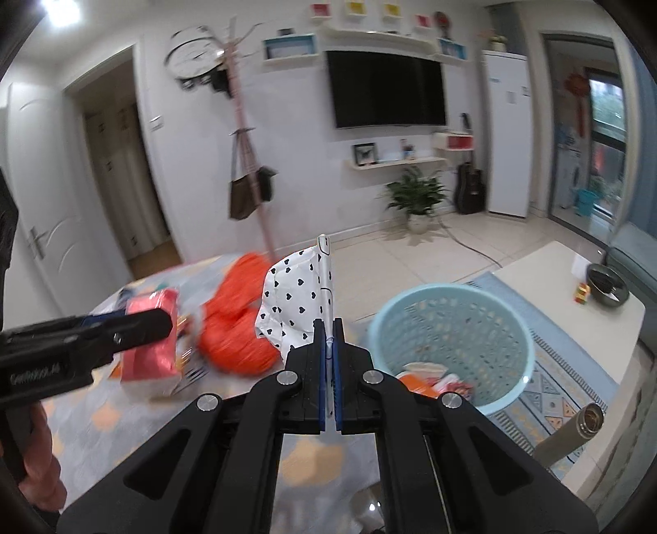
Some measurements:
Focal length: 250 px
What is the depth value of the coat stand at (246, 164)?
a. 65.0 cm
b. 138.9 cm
b
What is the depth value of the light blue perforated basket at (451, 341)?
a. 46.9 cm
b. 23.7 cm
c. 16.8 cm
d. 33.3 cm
a
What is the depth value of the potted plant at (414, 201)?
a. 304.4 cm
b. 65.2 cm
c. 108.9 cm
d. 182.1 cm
d
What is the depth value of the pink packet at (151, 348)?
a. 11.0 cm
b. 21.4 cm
a
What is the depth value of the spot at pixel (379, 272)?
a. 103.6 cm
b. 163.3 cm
b
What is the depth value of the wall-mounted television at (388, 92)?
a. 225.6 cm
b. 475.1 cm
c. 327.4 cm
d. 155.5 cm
d
